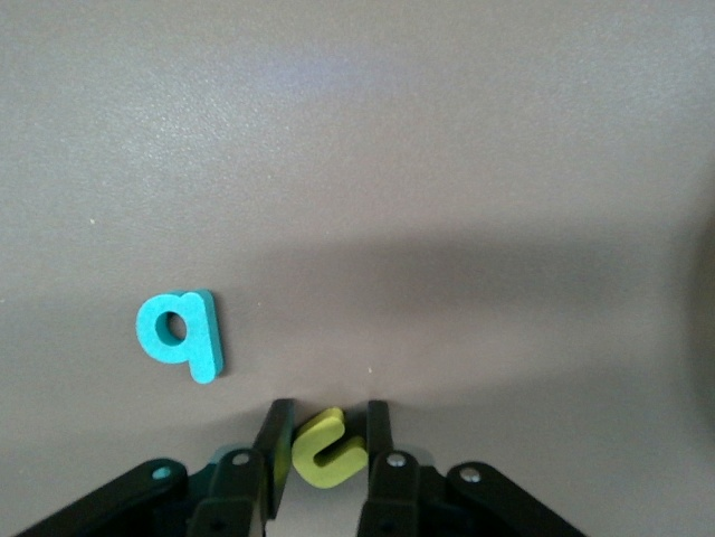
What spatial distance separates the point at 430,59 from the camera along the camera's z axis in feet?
0.454

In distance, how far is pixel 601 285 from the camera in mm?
149

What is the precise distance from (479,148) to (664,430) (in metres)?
0.123

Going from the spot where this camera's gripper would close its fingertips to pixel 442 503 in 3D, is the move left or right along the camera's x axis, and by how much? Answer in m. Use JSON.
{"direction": "right", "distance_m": 0.031}

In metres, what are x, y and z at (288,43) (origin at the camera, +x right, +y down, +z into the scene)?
(-0.023, -0.073, 0.137)

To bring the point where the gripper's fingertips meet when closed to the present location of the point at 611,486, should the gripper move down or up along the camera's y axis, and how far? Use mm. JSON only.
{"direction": "down", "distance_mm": 21}

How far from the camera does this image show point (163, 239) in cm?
14.7

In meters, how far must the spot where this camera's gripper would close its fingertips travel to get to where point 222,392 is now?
0.043

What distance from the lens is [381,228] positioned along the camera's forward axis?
0.146 m

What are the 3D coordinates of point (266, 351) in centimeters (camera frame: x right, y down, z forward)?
(-3.3, 2.9, 15.3)

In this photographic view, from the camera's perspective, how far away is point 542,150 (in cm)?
14.3

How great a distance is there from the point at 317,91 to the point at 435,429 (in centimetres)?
12.4

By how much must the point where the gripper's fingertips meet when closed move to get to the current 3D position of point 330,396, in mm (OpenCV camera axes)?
(0, -14, -8)

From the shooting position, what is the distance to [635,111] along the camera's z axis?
0.141 m

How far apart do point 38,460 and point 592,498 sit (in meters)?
0.207

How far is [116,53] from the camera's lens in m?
0.138

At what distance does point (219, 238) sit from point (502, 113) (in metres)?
0.103

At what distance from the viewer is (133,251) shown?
0.147 m

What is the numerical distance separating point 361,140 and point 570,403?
11.9 centimetres

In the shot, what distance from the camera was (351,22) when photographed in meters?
0.137

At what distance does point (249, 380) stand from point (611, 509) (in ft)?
0.473

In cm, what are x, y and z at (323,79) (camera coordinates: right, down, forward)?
(-1.2, -6.1, 13.9)
